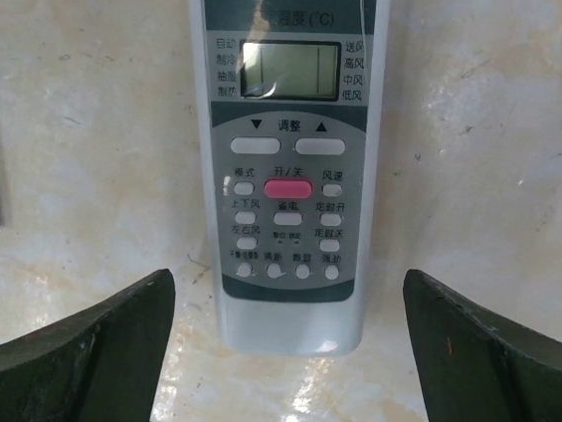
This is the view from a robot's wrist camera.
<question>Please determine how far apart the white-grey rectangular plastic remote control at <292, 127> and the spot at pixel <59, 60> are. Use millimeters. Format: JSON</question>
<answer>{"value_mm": 79}</answer>
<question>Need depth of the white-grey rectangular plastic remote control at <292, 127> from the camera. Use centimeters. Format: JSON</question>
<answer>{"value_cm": 12.5}</answer>
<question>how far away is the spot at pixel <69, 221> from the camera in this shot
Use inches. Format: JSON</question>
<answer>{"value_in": 6.4}</answer>
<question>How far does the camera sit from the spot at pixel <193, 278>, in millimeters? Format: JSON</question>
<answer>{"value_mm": 168}</answer>
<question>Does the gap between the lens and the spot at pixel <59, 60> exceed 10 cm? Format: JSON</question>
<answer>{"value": true}</answer>
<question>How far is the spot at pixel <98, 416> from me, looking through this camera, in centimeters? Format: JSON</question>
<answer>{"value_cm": 9.2}</answer>
